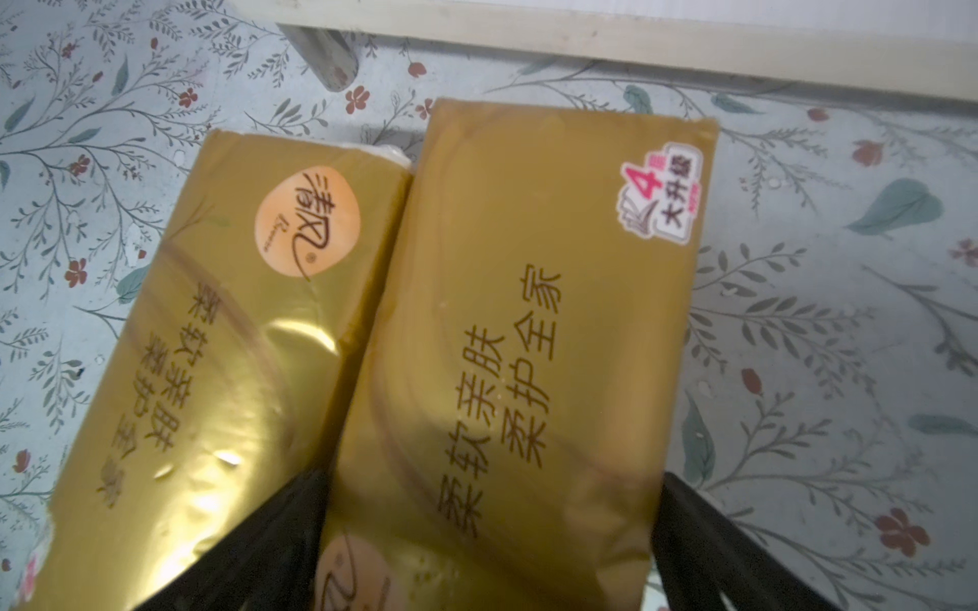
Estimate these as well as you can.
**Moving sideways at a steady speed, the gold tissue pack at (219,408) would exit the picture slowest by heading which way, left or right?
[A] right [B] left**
A

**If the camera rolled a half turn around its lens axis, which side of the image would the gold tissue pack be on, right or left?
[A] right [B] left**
A

